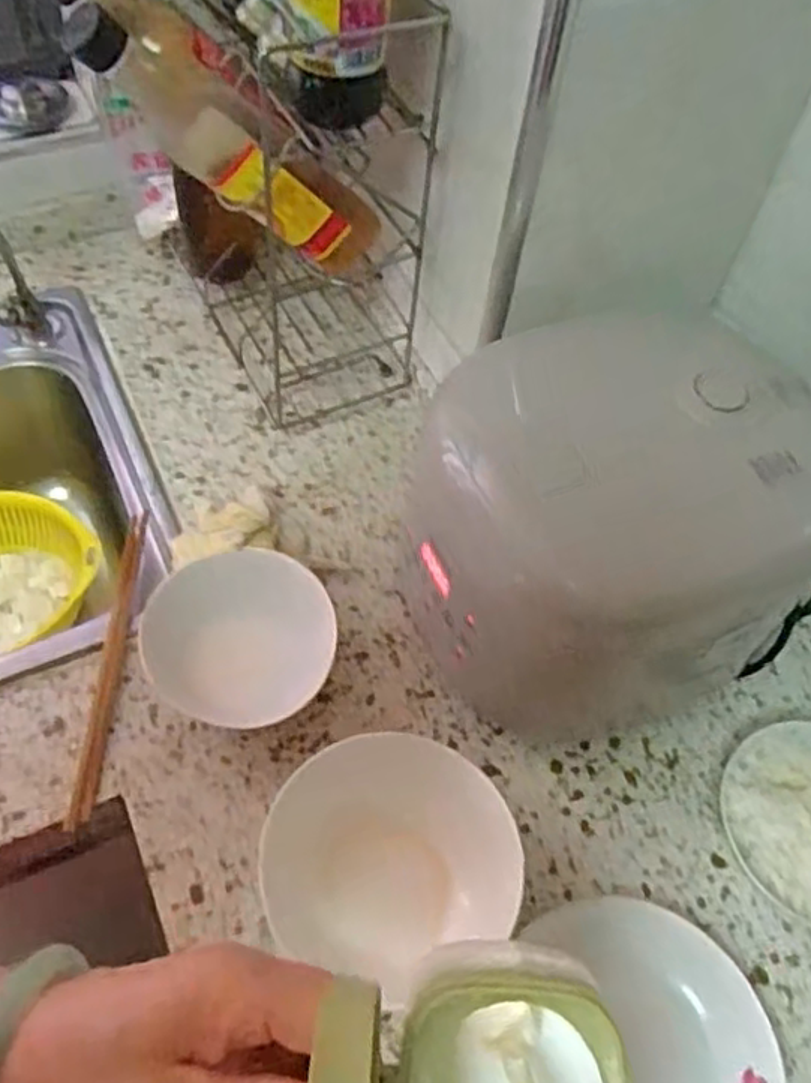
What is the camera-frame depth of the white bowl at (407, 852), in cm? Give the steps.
Opposite edges: (390, 731), (391, 1006)
Real span across the view ≈ 17.2 cm
Span in the image = √((391 - 390)² + (1006 - 731)²) = 275 px
Focal length ≈ 880 px
Depth = focal length · real span / span in the image = 880 · 17.2 / 275 = 55.0 cm
